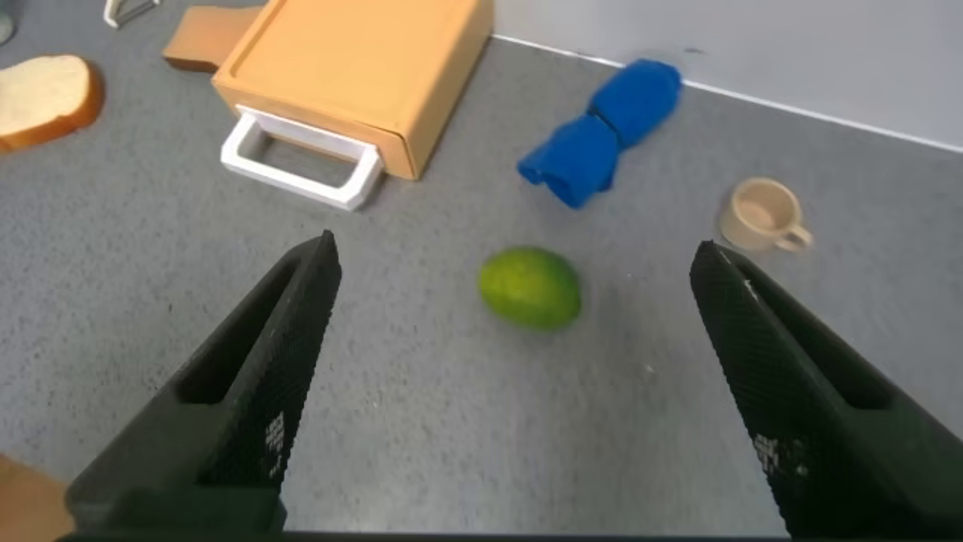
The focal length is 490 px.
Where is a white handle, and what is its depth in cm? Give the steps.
Position in the image: (259, 122)
Endpoints: (292, 189), (312, 126)
Span in pixels = √((312 - 292)² + (189 - 126)²) = 66 px
Real span ≈ 6.2 cm
Depth = focal length · real span / span in pixels = 490 · 6.2 / 66 = 46.0 cm
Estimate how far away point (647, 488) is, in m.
0.37
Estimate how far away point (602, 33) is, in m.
0.50
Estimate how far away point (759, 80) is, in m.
0.47
